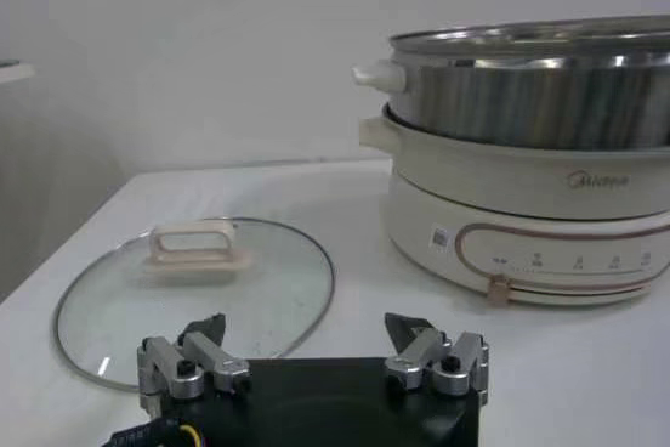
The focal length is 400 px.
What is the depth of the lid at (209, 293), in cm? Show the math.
Actual span ≈ 28.1 cm
Edges: (54, 330), (332, 265)
Span in pixels = √((332 - 54)² + (330 - 265)²) = 285 px
Distance = focal length × actual span / span in pixels = 400 × 28.1 / 285 = 39.4 cm
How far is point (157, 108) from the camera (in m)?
0.717
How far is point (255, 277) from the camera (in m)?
0.426
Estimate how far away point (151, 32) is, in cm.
65.9
